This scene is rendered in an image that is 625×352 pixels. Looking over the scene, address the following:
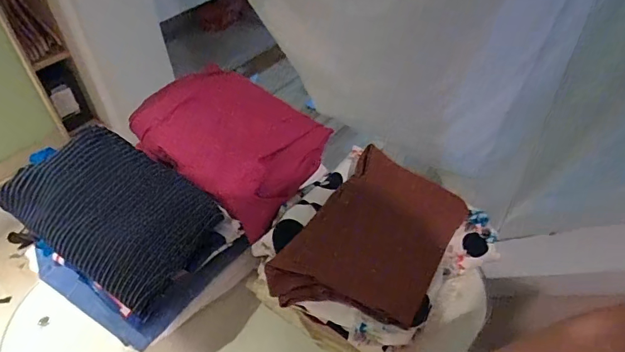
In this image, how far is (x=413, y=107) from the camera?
94.9 centimetres

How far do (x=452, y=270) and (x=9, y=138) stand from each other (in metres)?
1.30

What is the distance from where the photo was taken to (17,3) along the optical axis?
1.19 metres

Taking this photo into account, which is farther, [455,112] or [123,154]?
[455,112]

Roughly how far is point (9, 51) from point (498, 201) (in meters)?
1.30

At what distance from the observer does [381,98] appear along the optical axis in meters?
0.94

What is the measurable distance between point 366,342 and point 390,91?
56.9cm

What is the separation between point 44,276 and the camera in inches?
22.70

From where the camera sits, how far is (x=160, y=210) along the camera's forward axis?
559mm

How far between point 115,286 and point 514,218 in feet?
2.82

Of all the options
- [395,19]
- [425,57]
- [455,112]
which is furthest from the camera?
[455,112]

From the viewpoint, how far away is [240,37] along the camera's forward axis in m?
1.76

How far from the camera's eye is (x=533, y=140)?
3.130 feet

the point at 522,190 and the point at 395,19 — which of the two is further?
the point at 522,190

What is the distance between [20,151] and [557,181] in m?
1.45

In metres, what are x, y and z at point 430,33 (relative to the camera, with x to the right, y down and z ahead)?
(0.202, -0.243, 0.763)

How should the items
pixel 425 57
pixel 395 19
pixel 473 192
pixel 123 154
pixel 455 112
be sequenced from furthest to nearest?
pixel 473 192, pixel 455 112, pixel 425 57, pixel 395 19, pixel 123 154

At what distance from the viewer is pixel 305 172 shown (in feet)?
2.01

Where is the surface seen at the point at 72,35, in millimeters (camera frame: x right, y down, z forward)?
(-691, -404, 1300)

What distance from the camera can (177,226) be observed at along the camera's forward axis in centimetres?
55.2

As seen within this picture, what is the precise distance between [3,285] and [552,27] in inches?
58.45

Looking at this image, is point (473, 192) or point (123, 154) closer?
point (123, 154)

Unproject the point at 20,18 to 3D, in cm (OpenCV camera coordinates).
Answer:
(-78.9, -42.5, 122.1)
